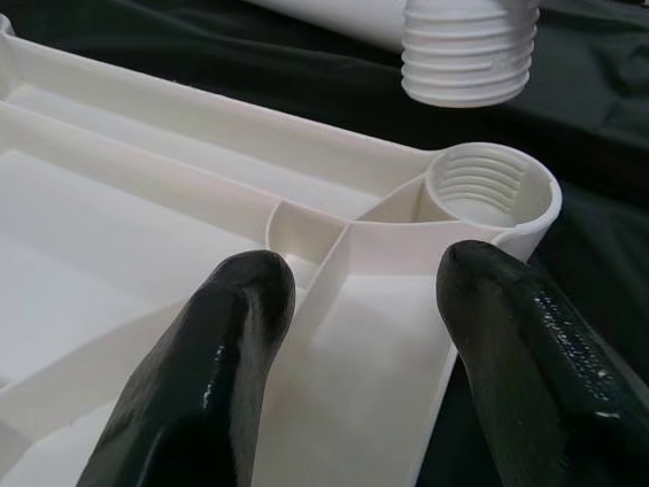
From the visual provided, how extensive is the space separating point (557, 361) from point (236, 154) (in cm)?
20.2

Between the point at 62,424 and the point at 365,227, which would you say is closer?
the point at 62,424

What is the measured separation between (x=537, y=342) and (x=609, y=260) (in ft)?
0.660

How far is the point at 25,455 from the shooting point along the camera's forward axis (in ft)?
0.427

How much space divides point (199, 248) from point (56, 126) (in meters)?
0.106

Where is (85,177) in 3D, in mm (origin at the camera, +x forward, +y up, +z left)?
(229, 33, 119)

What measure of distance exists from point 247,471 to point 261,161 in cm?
18.6

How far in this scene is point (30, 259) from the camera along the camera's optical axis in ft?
0.610

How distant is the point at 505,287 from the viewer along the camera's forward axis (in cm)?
7.4

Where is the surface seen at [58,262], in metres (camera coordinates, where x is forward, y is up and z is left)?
(0.185, -0.008, 0.107)

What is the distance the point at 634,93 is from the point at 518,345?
0.354 m

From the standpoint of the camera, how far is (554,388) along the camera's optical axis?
59 millimetres

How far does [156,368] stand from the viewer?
6.3 cm

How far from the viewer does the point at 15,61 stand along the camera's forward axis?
26.0 centimetres

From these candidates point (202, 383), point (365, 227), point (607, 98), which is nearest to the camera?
point (202, 383)

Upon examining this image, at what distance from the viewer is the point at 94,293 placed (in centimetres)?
17.3

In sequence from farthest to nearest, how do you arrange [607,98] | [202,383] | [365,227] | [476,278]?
[607,98] > [365,227] > [476,278] > [202,383]

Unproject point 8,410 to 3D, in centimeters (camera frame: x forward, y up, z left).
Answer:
(12.6, -4.5, 8.6)

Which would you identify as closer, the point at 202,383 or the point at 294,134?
the point at 202,383

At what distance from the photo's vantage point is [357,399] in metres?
0.148

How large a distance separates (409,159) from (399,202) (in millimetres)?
23

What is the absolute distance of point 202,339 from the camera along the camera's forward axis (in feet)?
0.214
